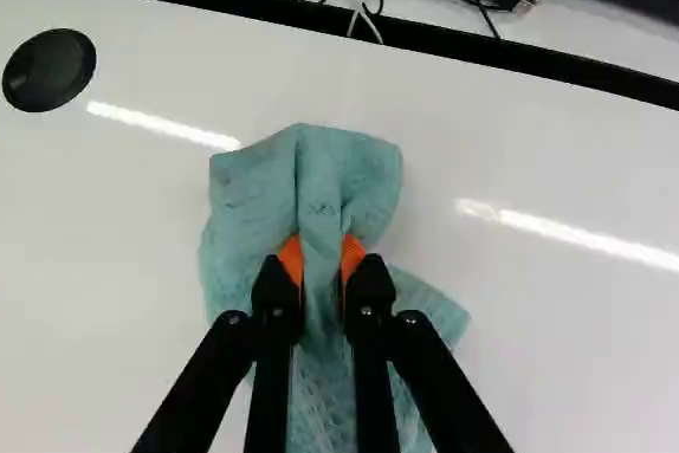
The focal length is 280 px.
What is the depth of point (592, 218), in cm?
21.9
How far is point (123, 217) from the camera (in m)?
0.220
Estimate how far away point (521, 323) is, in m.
0.200
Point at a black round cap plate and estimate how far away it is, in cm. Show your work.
Location: (47, 70)
Edges: (13, 106), (84, 34)
Apparent size = √((84 − 13)² + (106 − 34)²) = 101 px
Physical size ≈ 9.1 cm
Distance = focal length × physical size ÷ apparent size = 280 × 9.1 ÷ 101 = 25.2 cm
